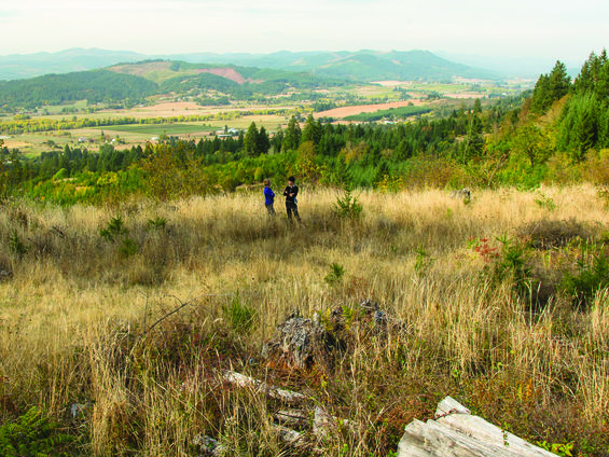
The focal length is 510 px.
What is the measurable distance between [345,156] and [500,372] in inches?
2112

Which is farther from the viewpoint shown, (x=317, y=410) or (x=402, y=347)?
(x=402, y=347)

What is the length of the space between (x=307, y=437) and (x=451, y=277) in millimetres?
4089

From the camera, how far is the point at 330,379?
4.43 metres

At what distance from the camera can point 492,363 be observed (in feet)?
15.6

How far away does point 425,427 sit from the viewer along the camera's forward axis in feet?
11.0

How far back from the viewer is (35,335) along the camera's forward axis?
5137mm

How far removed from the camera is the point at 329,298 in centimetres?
649

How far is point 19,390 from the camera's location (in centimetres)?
413

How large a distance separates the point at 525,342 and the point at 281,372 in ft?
7.40

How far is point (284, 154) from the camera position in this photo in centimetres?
5334

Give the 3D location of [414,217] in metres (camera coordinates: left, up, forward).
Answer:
(-2.50, 0.29, 11.92)

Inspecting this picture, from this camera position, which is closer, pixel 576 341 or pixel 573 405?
pixel 573 405

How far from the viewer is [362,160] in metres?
54.8

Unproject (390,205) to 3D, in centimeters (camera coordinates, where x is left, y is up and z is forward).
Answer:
(-221, 64, 1339)

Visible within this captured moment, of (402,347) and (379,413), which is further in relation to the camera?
(402,347)

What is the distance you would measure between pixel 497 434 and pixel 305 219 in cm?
898

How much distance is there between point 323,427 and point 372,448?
0.35 m

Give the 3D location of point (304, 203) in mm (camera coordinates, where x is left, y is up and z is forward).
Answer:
(28, 712, 13744)

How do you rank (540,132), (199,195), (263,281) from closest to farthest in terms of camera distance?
(263,281) < (199,195) < (540,132)

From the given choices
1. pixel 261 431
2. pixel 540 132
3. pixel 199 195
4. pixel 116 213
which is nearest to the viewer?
pixel 261 431

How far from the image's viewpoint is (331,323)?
520 centimetres

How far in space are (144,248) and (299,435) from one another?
20.5ft
